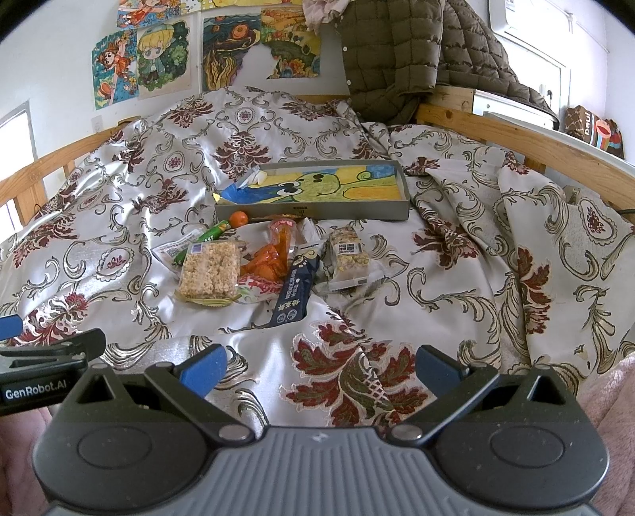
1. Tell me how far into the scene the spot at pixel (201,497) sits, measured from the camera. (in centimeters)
about 3.6 cm
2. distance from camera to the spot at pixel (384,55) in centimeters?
about 76.3 cm
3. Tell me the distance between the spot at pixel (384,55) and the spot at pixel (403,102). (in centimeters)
about 18.6 cm
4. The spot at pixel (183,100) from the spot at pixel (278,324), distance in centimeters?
about 102.6 cm
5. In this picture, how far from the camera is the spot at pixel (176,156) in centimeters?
about 69.5 cm
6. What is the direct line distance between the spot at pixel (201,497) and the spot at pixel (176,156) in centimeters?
about 84.3 cm
